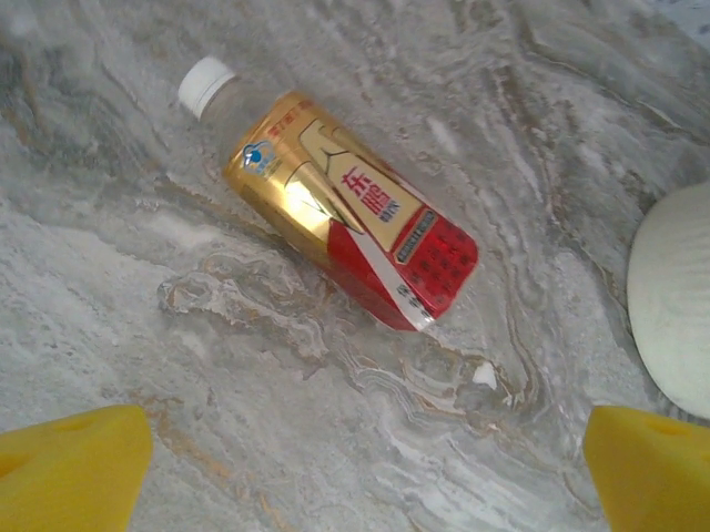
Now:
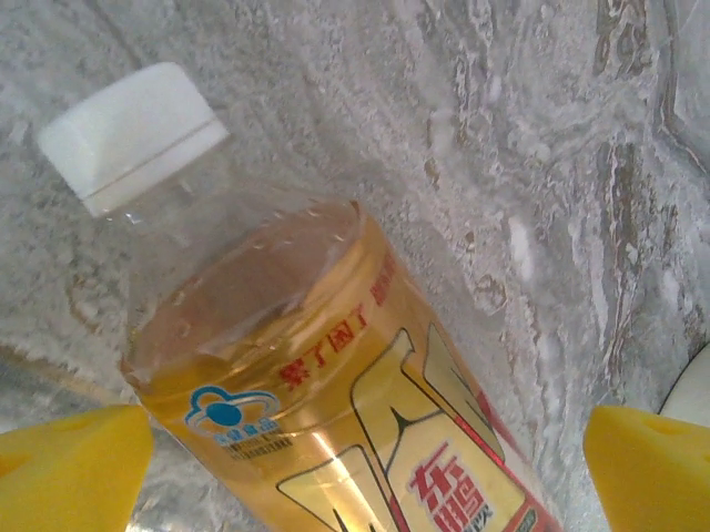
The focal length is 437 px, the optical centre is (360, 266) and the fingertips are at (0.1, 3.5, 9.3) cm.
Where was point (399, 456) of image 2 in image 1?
[331, 168]
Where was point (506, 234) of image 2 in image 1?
[428, 127]
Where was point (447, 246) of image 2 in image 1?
[388, 136]
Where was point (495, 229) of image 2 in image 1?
[419, 125]
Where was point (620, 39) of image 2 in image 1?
[471, 11]
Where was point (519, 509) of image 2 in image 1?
[419, 208]
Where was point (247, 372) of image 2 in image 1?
[256, 134]
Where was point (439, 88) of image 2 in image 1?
[358, 56]
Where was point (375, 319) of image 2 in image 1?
[302, 113]
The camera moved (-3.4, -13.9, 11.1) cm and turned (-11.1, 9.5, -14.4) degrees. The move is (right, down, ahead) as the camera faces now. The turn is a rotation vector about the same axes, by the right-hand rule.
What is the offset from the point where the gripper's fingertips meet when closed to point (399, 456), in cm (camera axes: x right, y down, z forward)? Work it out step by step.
Same point in image 1: (331, 168)
Lens distortion: small
With the camera's turn undone = (331, 168) rotated by (11.1, -9.5, 14.4) degrees = (292, 57)
Parallax in y = 57 − 456 = -399 px
Pixels from centre = 57 − 266 = -209 px
Depth = (focal length × move down − pixels from centre × move ahead) / parallax = (437 × (-13.9) − (-209) × 11.1) / (-399) = (-6074.3 − (-2319.9)) / (-399) = -3754.4 / (-399) = 9.4 cm
Right of the camera = (x − centre x) × depth / focal length = (399 − 360) × 9.4 / 437 = 0.8 cm
Down from the camera = (y − centre y) × depth / focal length = (456 − 266) × 9.4 / 437 = 4.1 cm
Offset = (right, down, depth) − fingertips = (0.8, 4.1, 9.4) − (0.1, 3.5, 9.3) = (0.7, 0.6, 0.1) cm
Would the fingertips close on that exact spot? yes
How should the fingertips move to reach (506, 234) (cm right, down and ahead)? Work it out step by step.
Same point in image 1: (428, 127)
Lens distortion: small
With the camera's turn undone = (428, 127) rotated by (11.1, -9.5, 14.4) degrees = (403, 45)
Parallax in y = 45 − 234 = -189 px
Pixels from centre = 45 − 266 = -221 px
Depth = (focal length × move down − pixels from centre × move ahead) / parallax = (437 × (-13.9) − (-221) × 11.1) / (-189) = (-6074.3 − (-2453.1)) / (-189) = -3621.2 / (-189) = 19.2 cm
Right of the camera = (x − centre x) × depth / focal length = (506 − 360) × 19.2 / 437 = 6.4 cm
Down from the camera = (y − centre y) × depth / focal length = (234 − 266) × 19.2 / 437 = -1.4 cm
Offset = (right, down, depth) − fingertips = (6.4, -1.4, 19.2) − (0.1, 3.5, 9.3) = (6.3, -4.9, 9.9) cm
Would the fingertips close on that exact spot? no
